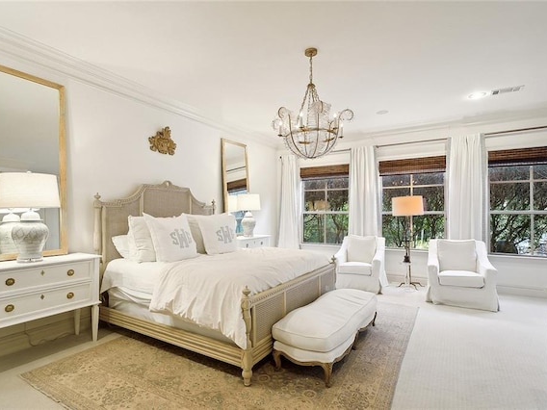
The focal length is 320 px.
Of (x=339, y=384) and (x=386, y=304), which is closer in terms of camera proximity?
(x=339, y=384)

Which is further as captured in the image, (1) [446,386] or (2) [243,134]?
(2) [243,134]

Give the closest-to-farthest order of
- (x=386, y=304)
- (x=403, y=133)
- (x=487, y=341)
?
(x=487, y=341)
(x=386, y=304)
(x=403, y=133)

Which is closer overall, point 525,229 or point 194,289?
point 194,289

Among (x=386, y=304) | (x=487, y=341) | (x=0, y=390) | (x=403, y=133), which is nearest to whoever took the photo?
(x=0, y=390)

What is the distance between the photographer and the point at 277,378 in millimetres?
2345

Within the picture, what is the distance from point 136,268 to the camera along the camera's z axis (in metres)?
3.03

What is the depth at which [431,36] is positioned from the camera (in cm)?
274

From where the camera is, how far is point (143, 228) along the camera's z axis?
331 cm

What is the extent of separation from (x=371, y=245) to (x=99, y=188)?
13.2 ft

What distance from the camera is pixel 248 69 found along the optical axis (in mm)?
3337

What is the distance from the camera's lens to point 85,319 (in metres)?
3.32

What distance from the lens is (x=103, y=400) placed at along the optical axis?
2.06 m

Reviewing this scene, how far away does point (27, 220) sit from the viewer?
8.57 ft

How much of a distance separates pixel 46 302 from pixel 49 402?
830 mm

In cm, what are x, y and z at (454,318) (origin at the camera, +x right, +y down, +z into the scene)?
(209, 131, 372)

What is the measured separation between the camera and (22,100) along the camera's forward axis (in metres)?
2.88

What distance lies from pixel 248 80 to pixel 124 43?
1320mm

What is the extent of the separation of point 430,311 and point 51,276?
409 centimetres

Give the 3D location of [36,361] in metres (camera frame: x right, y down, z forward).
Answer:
(-1.98, 1.31, 2.61)

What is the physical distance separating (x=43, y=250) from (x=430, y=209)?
18.3ft

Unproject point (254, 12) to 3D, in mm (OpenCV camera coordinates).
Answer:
(-143, -1450, 2392)

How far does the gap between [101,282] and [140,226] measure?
714 millimetres
